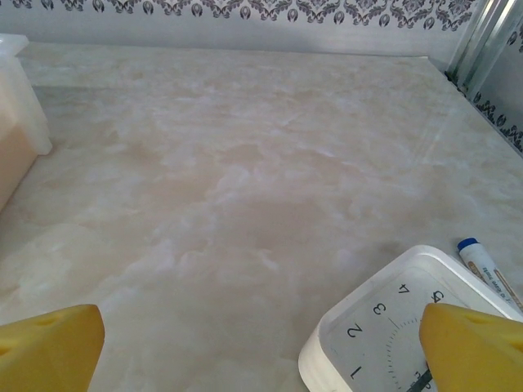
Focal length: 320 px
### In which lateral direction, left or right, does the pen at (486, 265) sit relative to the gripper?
Right.

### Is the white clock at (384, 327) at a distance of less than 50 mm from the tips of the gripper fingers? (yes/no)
No.

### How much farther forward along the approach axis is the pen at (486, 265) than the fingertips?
8.6 cm.

